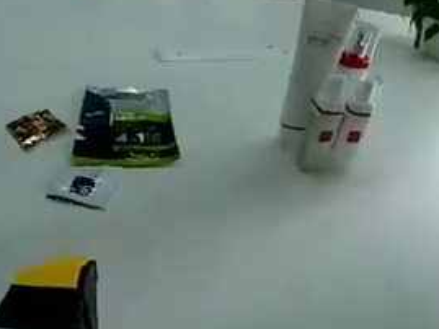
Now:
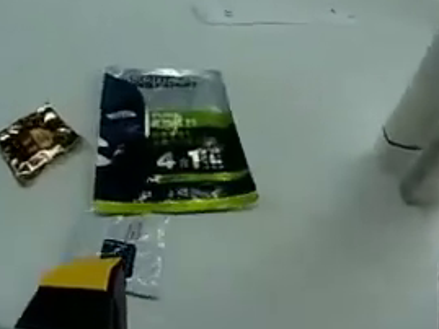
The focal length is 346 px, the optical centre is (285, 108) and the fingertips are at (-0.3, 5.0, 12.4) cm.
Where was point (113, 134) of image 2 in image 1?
[89, 124]
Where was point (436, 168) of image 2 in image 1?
[313, 137]
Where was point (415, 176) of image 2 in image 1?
[302, 148]
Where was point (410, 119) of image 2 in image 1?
[294, 107]
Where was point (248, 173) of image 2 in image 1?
[175, 145]
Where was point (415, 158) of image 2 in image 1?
[301, 136]
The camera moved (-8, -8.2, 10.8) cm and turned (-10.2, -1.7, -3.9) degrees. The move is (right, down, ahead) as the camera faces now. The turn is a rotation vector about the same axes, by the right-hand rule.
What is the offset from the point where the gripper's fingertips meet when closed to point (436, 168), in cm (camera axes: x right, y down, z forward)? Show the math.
Same point in image 1: (313, 137)
Lens distortion: too large to triangulate
Depth ~ 25.7 cm
Right of the camera ~ 12.1 cm
Down from the camera ~ 4.8 cm
From the fingertips = (right, down, depth) - fingertips = (12.1, 4.8, 25.7) - (-0.3, 5.0, 12.4) = (12.4, -0.2, 13.3) cm
Between the fingers? no
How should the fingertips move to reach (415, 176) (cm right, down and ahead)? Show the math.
Same point in image 1: (302, 148)
Lens distortion: too large to triangulate
Depth ~ 27.7 cm
Right of the camera ~ 11.1 cm
Down from the camera ~ 5.8 cm
From the fingertips = (right, down, depth) - fingertips = (11.1, 5.8, 27.7) - (-0.3, 5.0, 12.4) = (11.4, 0.8, 15.3) cm
Between the fingers? no
